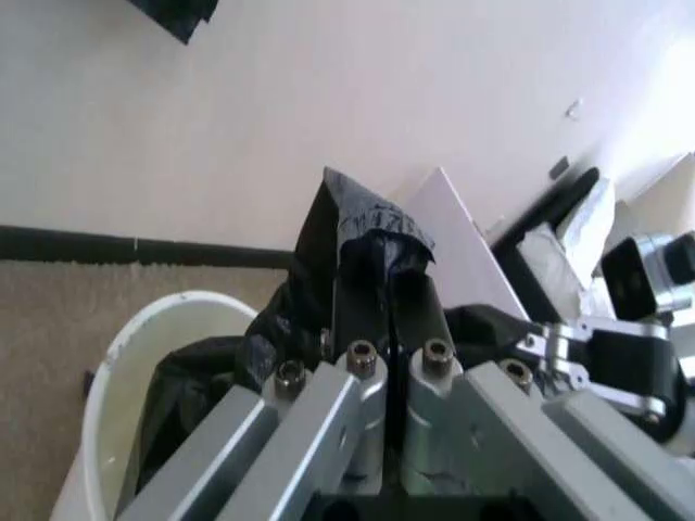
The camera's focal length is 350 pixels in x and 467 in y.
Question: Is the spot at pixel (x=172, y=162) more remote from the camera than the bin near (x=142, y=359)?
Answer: Yep.

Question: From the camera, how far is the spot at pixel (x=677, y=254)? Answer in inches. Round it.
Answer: About 9 in.

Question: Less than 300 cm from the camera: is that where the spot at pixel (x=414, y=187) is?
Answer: Yep.

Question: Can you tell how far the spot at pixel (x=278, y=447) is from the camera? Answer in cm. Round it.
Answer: About 7 cm.

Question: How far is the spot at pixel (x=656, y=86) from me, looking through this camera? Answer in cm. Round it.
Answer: About 151 cm.

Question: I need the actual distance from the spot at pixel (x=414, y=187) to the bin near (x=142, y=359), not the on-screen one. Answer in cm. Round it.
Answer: About 86 cm.

